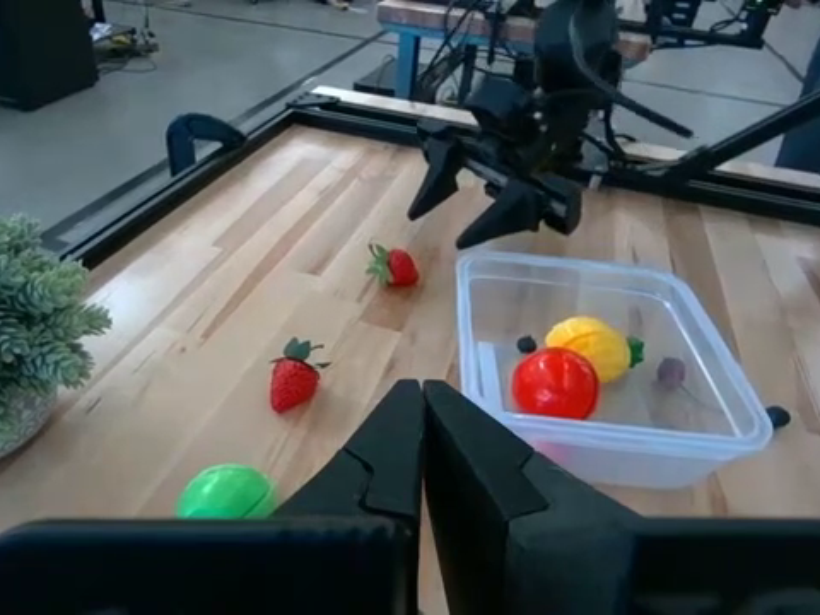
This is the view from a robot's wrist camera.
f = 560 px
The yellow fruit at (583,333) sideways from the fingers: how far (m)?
The left/right displacement of the yellow fruit at (583,333) relative to the tool tip is 0.131 m right.

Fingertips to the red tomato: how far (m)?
The red tomato sits 0.256 m from the gripper's fingertips.

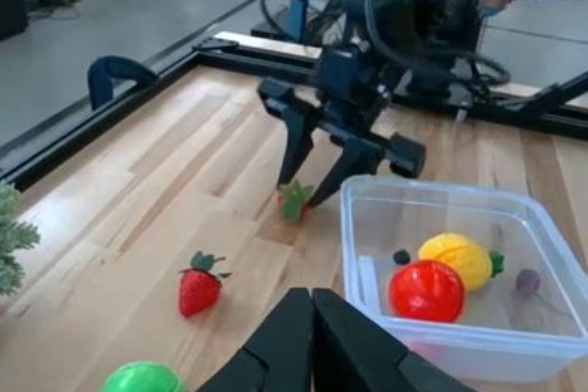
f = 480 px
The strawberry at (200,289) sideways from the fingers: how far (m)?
The left/right displacement of the strawberry at (200,289) relative to the tool tip is 0.067 m left.

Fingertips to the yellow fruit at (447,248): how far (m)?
The yellow fruit at (447,248) sits 0.309 m from the gripper's fingertips.

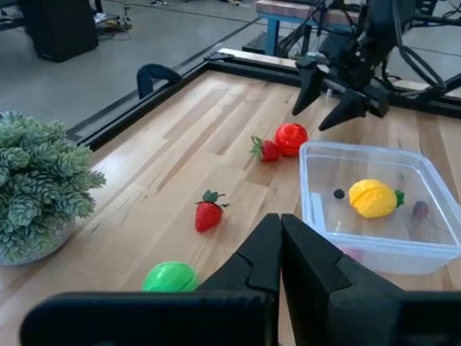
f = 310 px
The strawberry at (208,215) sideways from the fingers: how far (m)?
The left/right displacement of the strawberry at (208,215) relative to the tool tip is 0.067 m left.

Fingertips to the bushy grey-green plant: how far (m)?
The bushy grey-green plant sits 0.254 m from the gripper's fingertips.

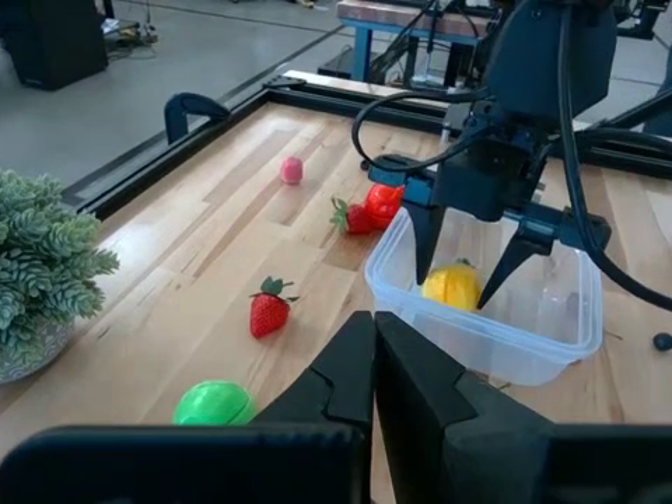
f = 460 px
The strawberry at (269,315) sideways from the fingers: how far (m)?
The left/right displacement of the strawberry at (269,315) relative to the tool tip is 0.067 m left.

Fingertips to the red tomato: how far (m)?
The red tomato sits 0.386 m from the gripper's fingertips.

